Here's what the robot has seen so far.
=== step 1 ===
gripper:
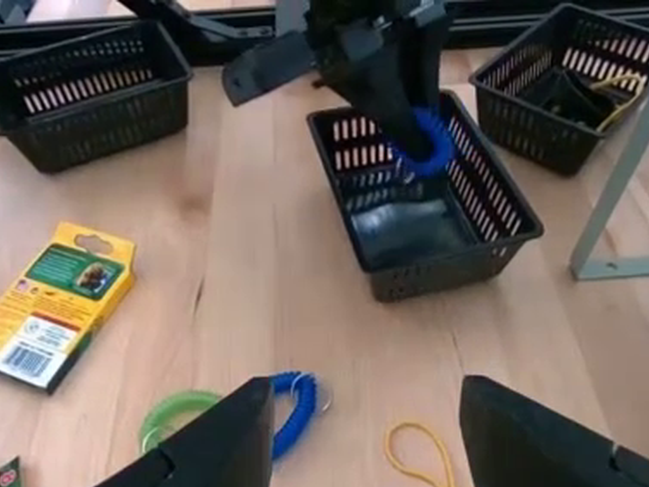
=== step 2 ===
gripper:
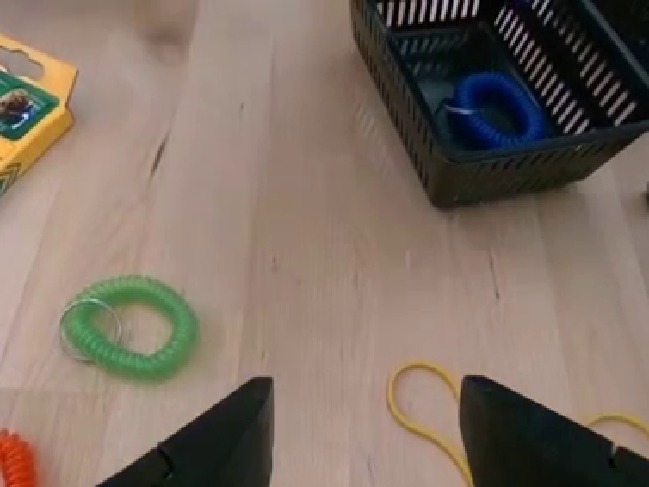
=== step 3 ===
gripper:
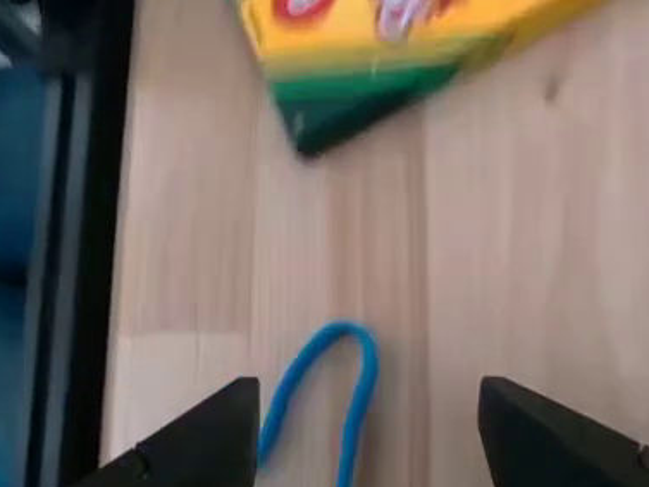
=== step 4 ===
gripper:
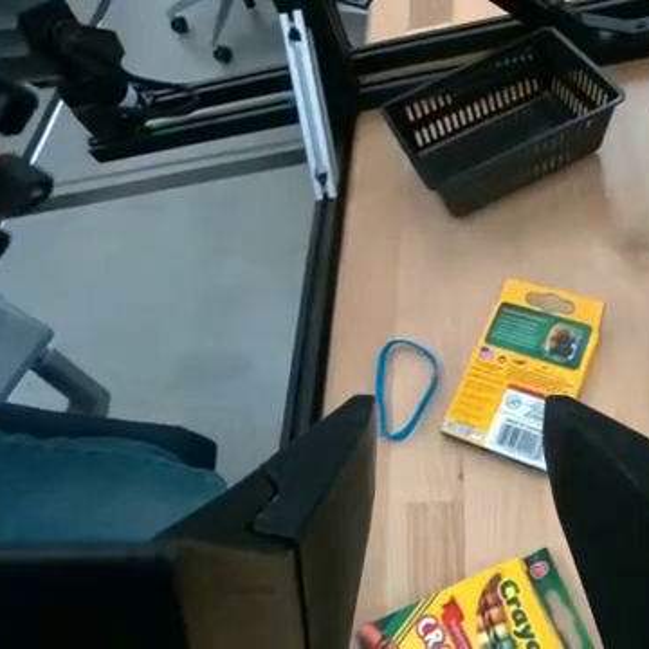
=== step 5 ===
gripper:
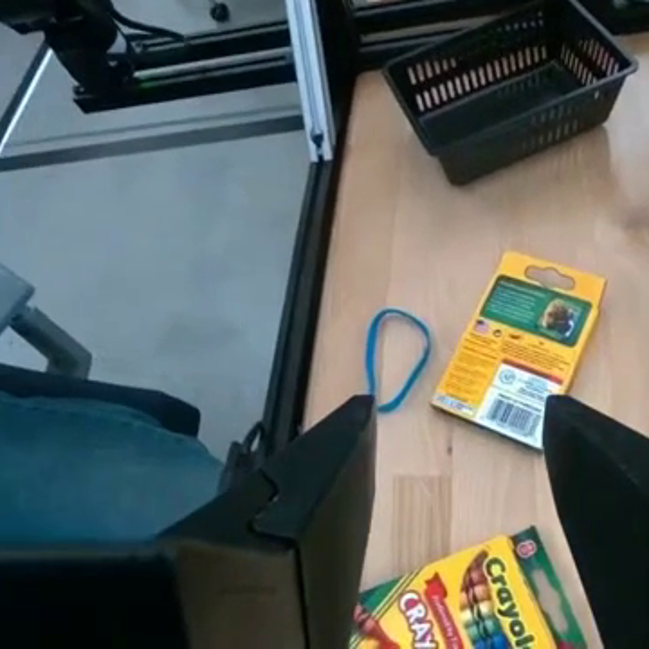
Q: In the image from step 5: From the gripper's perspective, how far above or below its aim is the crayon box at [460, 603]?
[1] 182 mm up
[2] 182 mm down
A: 2
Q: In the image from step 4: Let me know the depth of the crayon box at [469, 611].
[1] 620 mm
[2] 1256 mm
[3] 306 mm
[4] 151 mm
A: 3
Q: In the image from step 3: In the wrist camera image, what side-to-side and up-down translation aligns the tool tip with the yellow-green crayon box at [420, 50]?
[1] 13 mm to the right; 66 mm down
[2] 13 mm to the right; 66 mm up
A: 2
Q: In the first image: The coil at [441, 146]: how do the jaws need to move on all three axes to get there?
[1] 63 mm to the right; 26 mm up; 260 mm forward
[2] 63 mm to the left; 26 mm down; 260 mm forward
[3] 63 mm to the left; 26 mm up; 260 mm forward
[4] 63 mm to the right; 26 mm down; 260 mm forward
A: 1
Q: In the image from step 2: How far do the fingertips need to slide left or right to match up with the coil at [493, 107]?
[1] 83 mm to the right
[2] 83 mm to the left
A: 1
